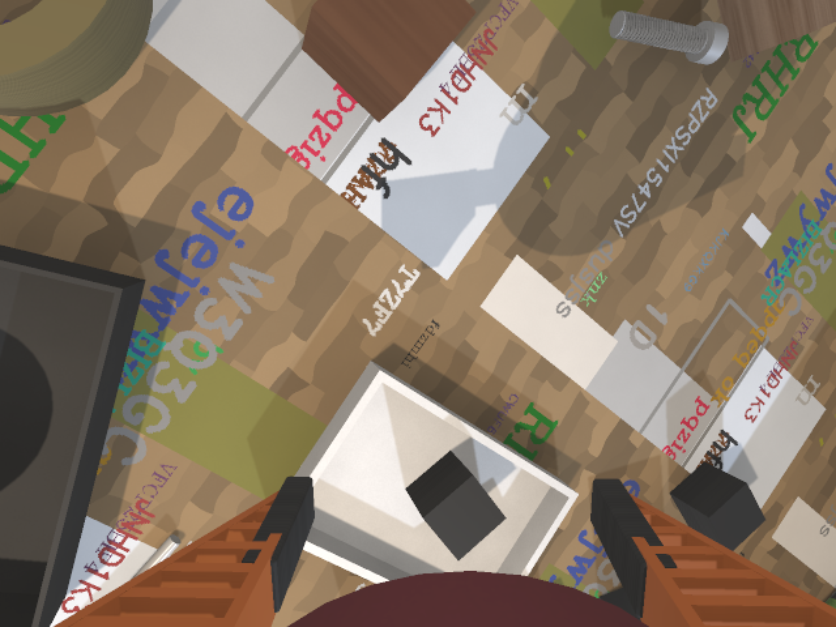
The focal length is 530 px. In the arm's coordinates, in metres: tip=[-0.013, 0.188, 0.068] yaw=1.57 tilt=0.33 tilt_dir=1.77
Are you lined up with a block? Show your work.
Block: pixel (382, 45)
Where the gripper would land: (356, 372)
Gap right in the image ≈ 0.006 m
Gap up in the image ≈ 0.129 m
Image right, in the arm's axes = (cos(yaw), sin(yaw)) = (cos(1.57), sin(1.57)) = (0.001, 1.000)
Image up, in the arm's axes = (-sin(yaw), cos(yaw)) = (-1.000, 0.001)
Move = gap right × image right + gap up × image up = 0.006 × (0.001, 1.000) + 0.129 × (-1.000, 0.001) = (-0.129, 0.006) m
New position = tip + move = (-0.013, 0.188) + (-0.129, 0.006) = (-0.142, 0.194) m
Length of the move = √((-0.129)² + 0.006²) = 0.129 m
Lined up (within 0.02 m)? 0.129 ≥ 0.02, so no
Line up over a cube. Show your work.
Cube: pixel (455, 504)
Where the gripper would land: (356, 372)
Gap right in the image ≈ 0.037 m
Gap up in the image ≈ -0.056 m
Image right, in the arm's axes = (cos(yaw), sin(yaw)) = (cos(1.57), sin(1.57)) = (0.001, 1.000)
Image up, in the arm's axes = (-sin(yaw), cos(yaw)) = (-1.000, 0.001)
Move = gap right × image right + gap up × image up = 0.037 × (0.001, 1.000) + (-0.056) × (-1.000, 0.001) = (0.056, 0.037) m
New position = tip + move = (-0.013, 0.188) + (0.056, 0.037) = (0.043, 0.225) m
Length of the move = √(0.056² + 0.037²) = 0.067 m
Already lined up (within 0.02 m)? 0.067 ≥ 0.02, so no
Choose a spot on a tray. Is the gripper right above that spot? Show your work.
Tray: pixel (391, 460)
Where the gripper would land: (356, 372)
Gap right in the image ≈ 0.016 m
Gap up in the image ≈ -0.044 m
Image right, in the arm's axes = (cos(yaw), sin(yaw)) = (cos(1.57), sin(1.57)) = (0.001, 1.000)
Image up, in the arm's axes = (-sin(yaw), cos(yaw)) = (-1.000, 0.001)
Move = gap right × image right + gap up × image up = 0.016 × (0.001, 1.000) + (-0.044) × (-1.000, 0.001) = (0.044, 0.016) m
New position = tip + move = (-0.013, 0.188) + (0.044, 0.016) = (0.031, 0.204) m
Length of the move = √(0.044² + 0.016²) = 0.047 m
Lined up (within 0.02 m)? 0.047 ≥ 0.02, so no
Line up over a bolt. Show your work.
Bolt: pixel (673, 35)
Where the gripper would land: (356, 372)
Gap right in the image ≈ 0.156 m
Gap up in the image ≈ 0.156 m
Image right, in the arm's axes = (cos(yaw), sin(yaw)) = (cos(1.57), sin(1.57)) = (0.001, 1.000)
Image up, in the arm's axes = (-sin(yaw), cos(yaw)) = (-1.000, 0.001)
Move = gap right × image right + gap up × image up = 0.156 × (0.001, 1.000) + 0.156 × (-1.000, 0.001) = (-0.156, 0.156) m
New position = tip + move = (-0.013, 0.188) + (-0.156, 0.156) = (-0.169, 0.344) m
Length of the move = √((-0.156)² + 0.156²) = 0.221 m
Already lined up (within 0.02 m)? 0.221 ≥ 0.02, so no
